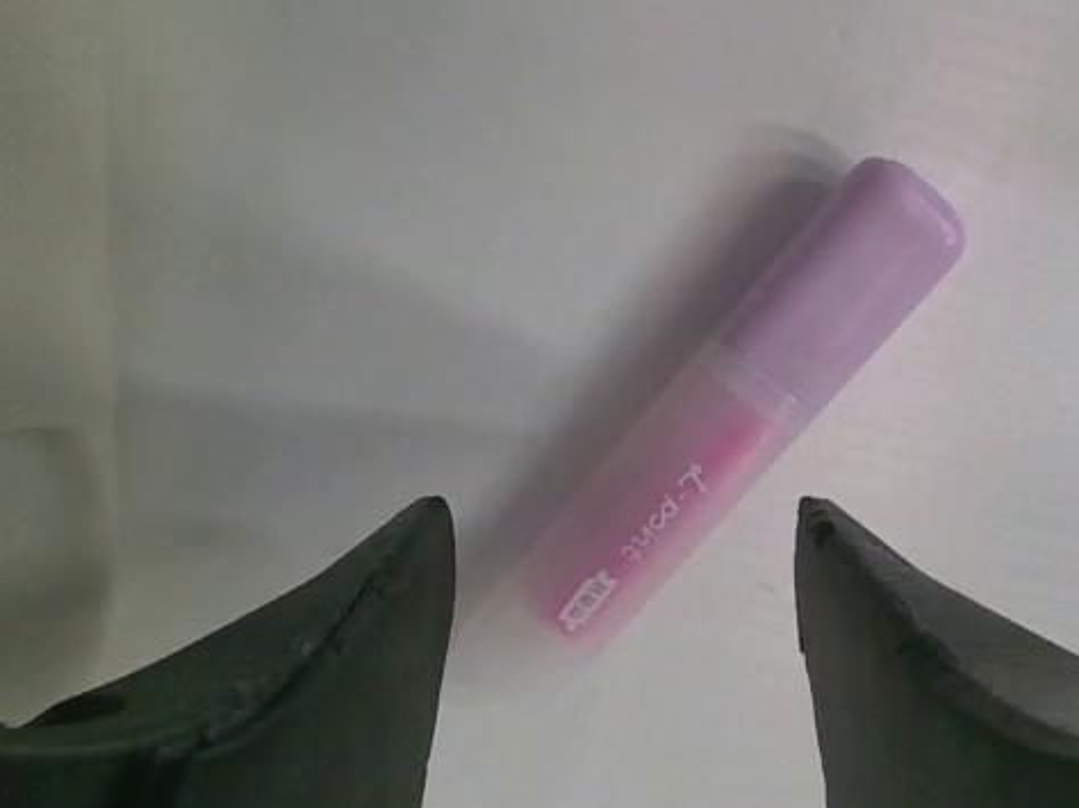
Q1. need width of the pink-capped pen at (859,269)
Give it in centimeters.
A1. Somewhere near 2.2 centimeters.

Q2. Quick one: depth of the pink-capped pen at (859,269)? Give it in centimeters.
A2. Roughly 16.0 centimeters from the viewpoint.

